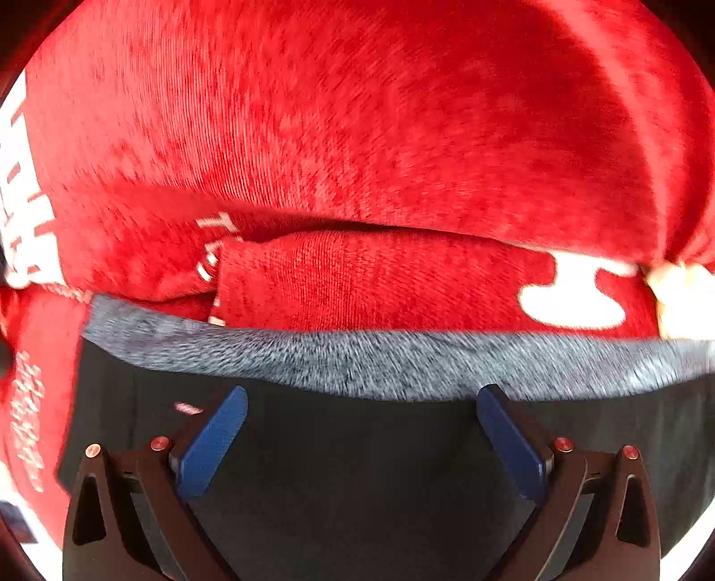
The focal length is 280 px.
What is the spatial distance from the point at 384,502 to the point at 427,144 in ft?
0.48

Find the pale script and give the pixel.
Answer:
(28,420)

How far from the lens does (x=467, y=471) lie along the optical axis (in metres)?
0.10

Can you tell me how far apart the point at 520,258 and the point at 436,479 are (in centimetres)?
12.5

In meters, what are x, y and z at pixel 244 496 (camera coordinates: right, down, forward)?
(-0.053, 0.090, 0.098)

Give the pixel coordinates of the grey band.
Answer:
(357,362)

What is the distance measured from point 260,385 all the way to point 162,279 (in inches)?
4.94

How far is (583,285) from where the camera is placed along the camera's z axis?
13.9 cm

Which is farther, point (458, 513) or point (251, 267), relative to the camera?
point (251, 267)

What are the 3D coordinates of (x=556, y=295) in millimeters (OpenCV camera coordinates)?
(120, -5, 138)

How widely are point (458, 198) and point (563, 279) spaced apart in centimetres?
9.5

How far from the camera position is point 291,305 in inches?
5.84

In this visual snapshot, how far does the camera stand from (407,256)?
0.14 m

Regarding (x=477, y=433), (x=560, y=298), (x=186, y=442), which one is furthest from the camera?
(x=560, y=298)

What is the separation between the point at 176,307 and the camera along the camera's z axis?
0.18m

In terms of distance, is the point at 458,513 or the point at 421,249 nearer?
the point at 458,513

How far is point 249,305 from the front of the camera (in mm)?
152

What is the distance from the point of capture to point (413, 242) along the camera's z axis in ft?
0.47

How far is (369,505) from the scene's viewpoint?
0.307 feet
